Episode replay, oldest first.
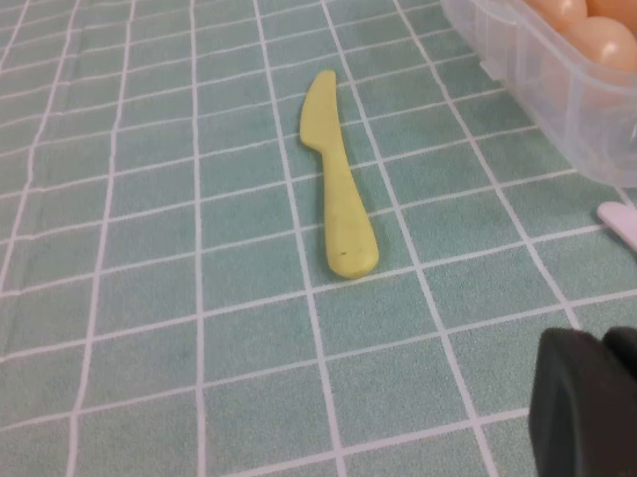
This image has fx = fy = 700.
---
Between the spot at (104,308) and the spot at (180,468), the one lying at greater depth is the spot at (104,308).
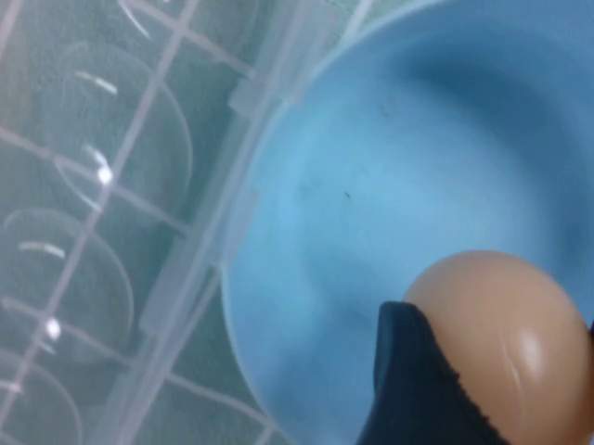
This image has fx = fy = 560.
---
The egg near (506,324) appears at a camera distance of 111 mm.
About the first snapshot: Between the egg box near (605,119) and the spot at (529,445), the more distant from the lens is the egg box near (605,119).
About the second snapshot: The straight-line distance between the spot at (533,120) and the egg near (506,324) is 72 mm.
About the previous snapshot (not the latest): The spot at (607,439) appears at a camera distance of 77 mm.
